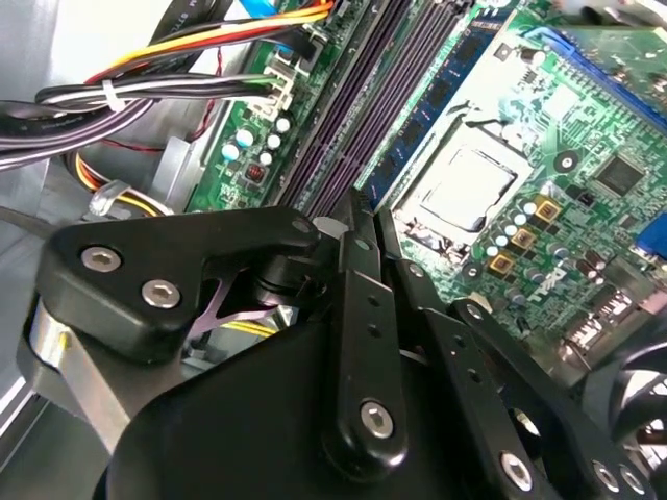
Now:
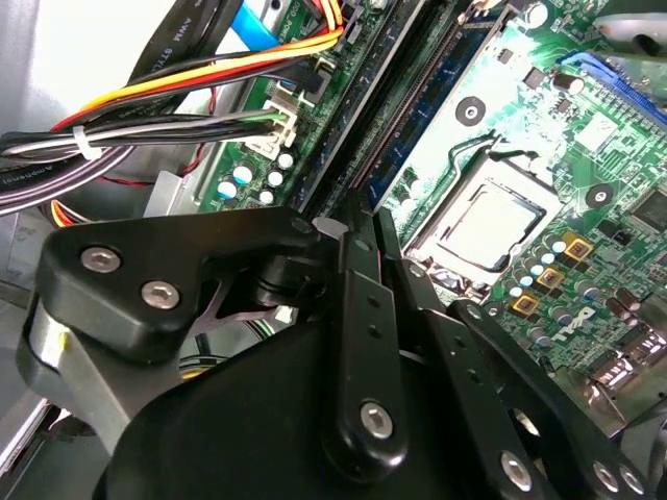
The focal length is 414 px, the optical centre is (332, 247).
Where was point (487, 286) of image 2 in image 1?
[466, 247]
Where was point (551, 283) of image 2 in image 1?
[525, 244]
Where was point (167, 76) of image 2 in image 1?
[183, 37]
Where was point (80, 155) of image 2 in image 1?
[107, 107]
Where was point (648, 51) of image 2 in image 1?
[595, 21]
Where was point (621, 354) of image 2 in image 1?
[592, 315]
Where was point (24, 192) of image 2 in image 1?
[58, 137]
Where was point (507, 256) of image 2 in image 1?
[483, 218]
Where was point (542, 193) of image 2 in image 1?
[514, 158]
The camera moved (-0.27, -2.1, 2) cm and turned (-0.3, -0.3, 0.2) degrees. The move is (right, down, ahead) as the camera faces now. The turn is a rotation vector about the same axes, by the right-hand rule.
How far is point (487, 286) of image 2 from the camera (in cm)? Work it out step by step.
Same point in image 1: (466, 247)
Lens distortion: small
Corrected for the turn = (466, 247) rotated by (0.3, 0.3, -0.2) degrees = (468, 244)
Disparity in y = 244 - 286 = -42 px
Pixels from centre = 244 - 247 = -3 px
Depth = (focal length * move down - pixels from centre * move ahead) / disparity = (414 * (-2.1) - (-3) * 2) / (-42) = (-869.4 - (-6)) / (-42) = -863.4 / (-42) = 20.6 cm
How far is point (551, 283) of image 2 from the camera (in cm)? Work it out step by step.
Same point in image 1: (525, 244)
Lens distortion: small
Corrected for the turn = (525, 244) rotated by (0.3, 0.3, -0.2) degrees = (528, 241)
Disparity in y = 241 - 283 = -42 px
Pixels from centre = 241 - 247 = -6 px
Depth = (focal length * move down - pixels from centre * move ahead) / disparity = (414 * (-2.1) - (-6) * 2) / (-42) = (-869.4 - (-12)) / (-42) = -857.4 / (-42) = 20.4 cm
